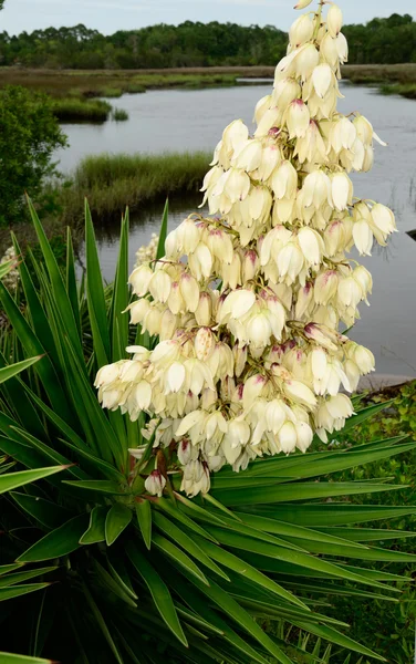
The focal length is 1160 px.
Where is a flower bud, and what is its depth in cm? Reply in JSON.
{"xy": [189, 291], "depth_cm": 127.9}
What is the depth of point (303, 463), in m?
1.760
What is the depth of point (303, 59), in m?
1.230
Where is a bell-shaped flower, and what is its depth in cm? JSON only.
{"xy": [311, 146], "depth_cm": 124.2}
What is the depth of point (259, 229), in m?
1.278
